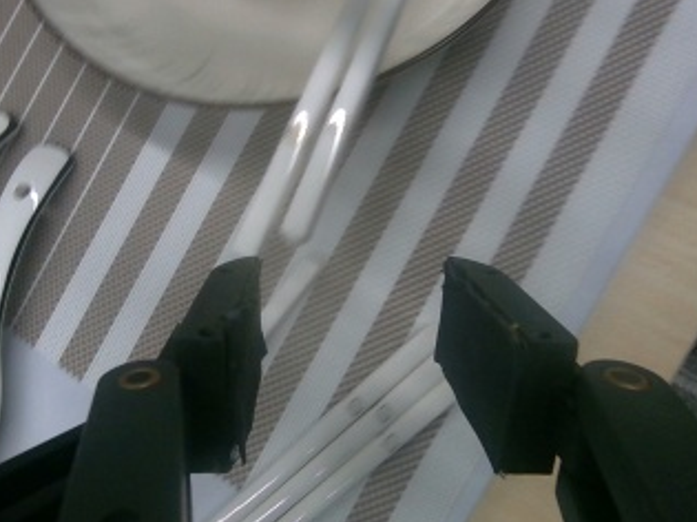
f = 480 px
Compute the depth of point 213,228 in camera coordinates. No need to be exact. Answer: 16 centimetres
How far off is point 284,392 from whoever took this picture? No need to be exact. Answer: 16 centimetres
What is the distance between point 213,228 and point 275,111, measured point to point? No need to be exact. Answer: 5 centimetres
